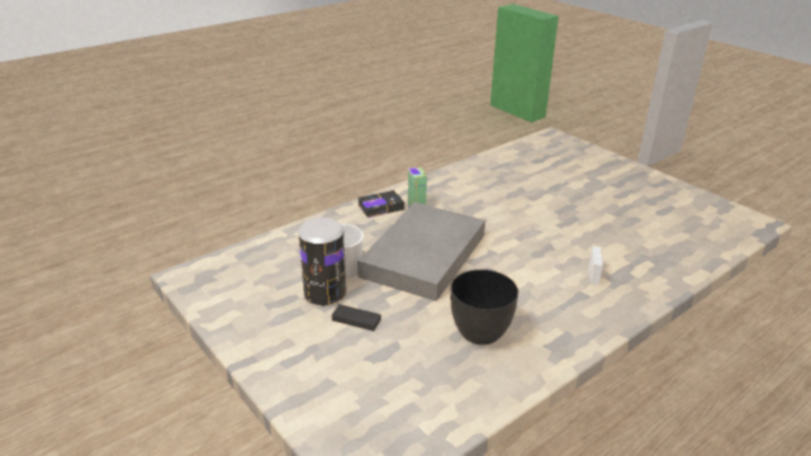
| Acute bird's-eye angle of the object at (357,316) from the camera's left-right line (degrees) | 20 |
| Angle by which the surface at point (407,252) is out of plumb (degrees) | 90 |
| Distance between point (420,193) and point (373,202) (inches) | 3.6 |
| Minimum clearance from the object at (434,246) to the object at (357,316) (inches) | 3.0 |
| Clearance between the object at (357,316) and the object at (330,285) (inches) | 0.5 |
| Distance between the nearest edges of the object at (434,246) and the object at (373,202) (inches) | 1.3 |
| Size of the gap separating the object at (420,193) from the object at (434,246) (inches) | 0.5 |
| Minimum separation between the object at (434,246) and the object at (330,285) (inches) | 1.3 |
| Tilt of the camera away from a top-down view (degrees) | 58 |
